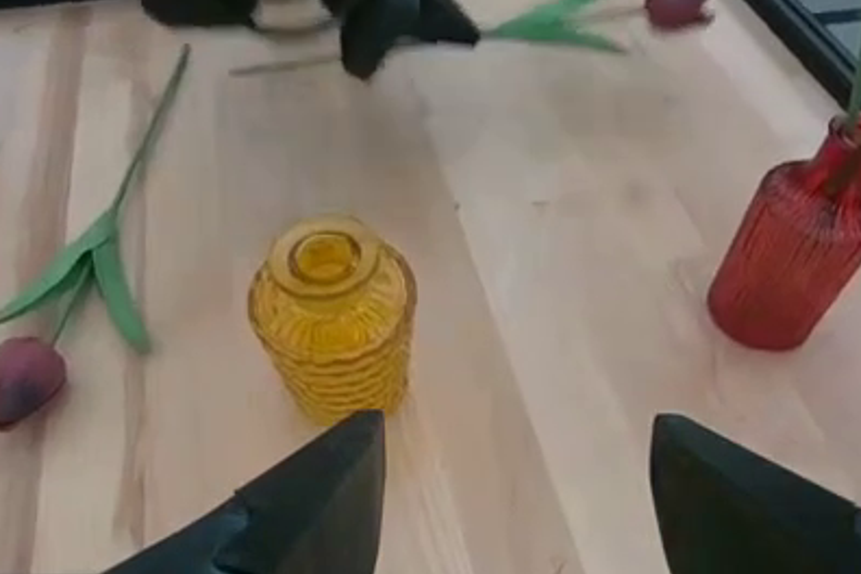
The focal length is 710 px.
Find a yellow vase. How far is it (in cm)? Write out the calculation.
Pixel: (331, 301)
Opposite edges: (251, 320), (412, 320)
Size in pixels = 412 - 251 = 161 px
Actual size: about 6.7 cm
Distance = focal length * actual size / size in pixels = 710 * 6.7 / 161 = 29.5 cm
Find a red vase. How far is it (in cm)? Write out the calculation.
Pixel: (814, 225)
Opposite edges: (757, 193), (857, 266)
Size in pixels = sqrt((857 - 757)^2 + (266 - 193)^2) = 124 px
Actual size: about 5.6 cm
Distance = focal length * actual size / size in pixels = 710 * 5.6 / 124 = 32.1 cm
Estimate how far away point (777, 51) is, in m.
0.552
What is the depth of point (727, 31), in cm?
56.7
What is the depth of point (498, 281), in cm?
40.7
